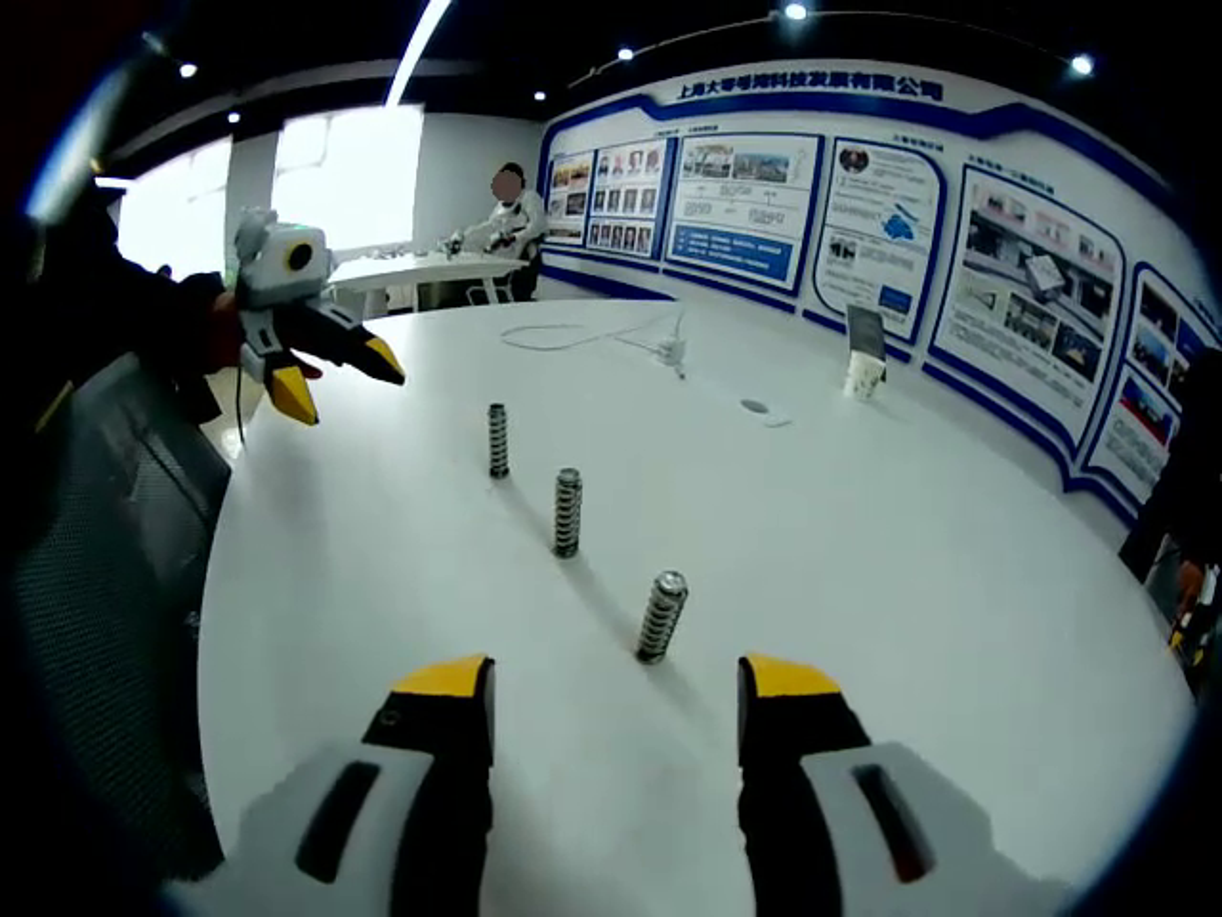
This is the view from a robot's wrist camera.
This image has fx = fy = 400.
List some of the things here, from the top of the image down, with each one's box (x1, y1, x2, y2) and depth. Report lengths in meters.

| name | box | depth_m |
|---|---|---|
| blue white poster board | [666, 134, 821, 292] | 2.053 |
| blue white poster board | [813, 138, 945, 342] | 1.453 |
| blue white poster board | [586, 139, 668, 258] | 2.860 |
| blue white poster board | [546, 151, 594, 246] | 3.333 |
| white desk | [328, 252, 525, 317] | 1.651 |
| white power adapter | [657, 336, 685, 378] | 0.570 |
| metal spring | [489, 403, 510, 480] | 0.275 |
| metal spring | [554, 468, 582, 558] | 0.215 |
| metal spring | [636, 571, 689, 665] | 0.159 |

